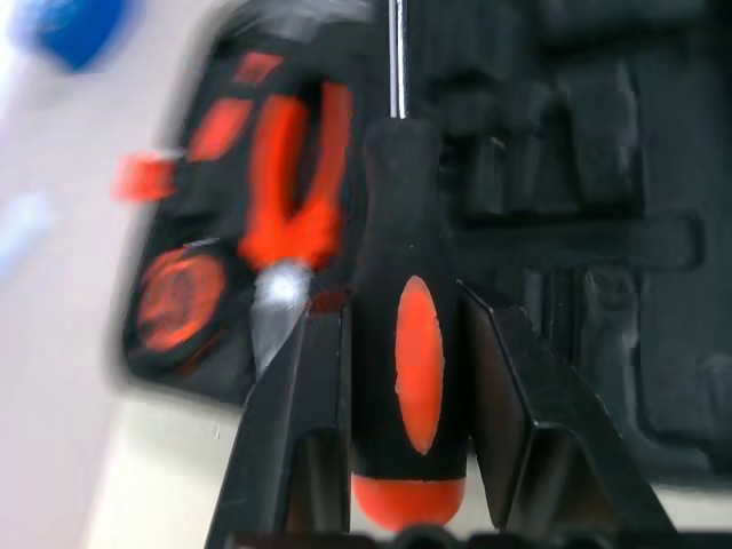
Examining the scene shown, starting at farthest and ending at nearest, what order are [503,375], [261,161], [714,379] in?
[261,161]
[714,379]
[503,375]

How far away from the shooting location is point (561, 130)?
155 mm

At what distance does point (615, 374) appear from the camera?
0.13 meters

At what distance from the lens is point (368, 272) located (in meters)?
0.09

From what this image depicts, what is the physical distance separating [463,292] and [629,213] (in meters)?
0.09

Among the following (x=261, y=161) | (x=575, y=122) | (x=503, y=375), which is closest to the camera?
(x=503, y=375)

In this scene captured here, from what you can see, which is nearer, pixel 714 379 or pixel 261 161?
pixel 714 379

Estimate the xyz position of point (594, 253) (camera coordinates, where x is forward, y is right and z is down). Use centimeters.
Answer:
(14.2, 7.2, -0.7)

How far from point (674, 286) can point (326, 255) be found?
0.386 feet

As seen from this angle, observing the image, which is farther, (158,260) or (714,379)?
(158,260)

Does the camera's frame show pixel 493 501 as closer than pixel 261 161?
Yes

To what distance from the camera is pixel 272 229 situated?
196 millimetres

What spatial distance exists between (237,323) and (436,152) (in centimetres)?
12.9

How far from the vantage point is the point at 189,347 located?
7.93 inches

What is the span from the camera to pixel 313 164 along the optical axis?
203 millimetres

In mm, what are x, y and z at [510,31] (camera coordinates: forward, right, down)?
(177, 57, -96)

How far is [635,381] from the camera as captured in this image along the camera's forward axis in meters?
0.12

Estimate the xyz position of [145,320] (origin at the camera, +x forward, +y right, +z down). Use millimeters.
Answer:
(220, -106, 22)

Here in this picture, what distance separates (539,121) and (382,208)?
3.91 inches

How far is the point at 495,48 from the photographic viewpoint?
17.7 cm

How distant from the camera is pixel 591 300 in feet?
0.45

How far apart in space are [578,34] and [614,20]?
0.040 feet

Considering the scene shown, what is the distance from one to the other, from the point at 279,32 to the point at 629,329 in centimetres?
22.5
